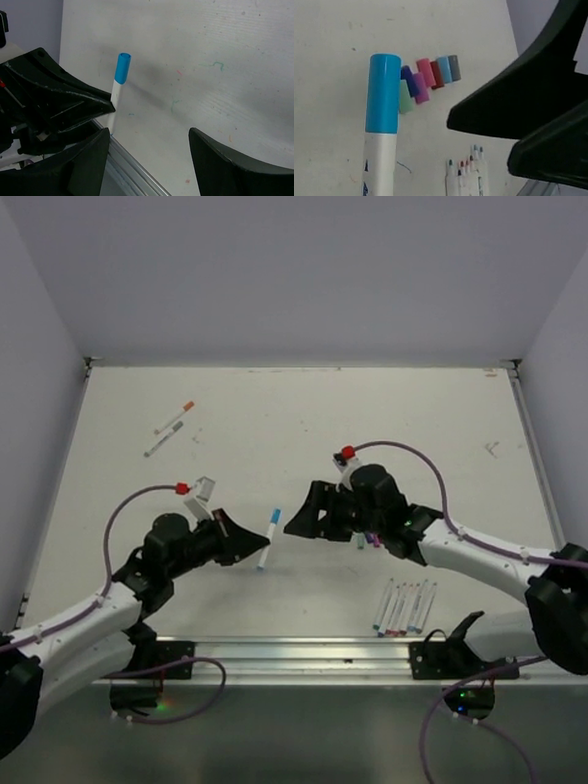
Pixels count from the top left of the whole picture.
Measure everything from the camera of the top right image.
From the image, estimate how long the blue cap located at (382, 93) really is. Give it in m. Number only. 0.029
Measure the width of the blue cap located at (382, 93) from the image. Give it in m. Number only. 0.012
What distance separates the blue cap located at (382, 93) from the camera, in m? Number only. 0.137
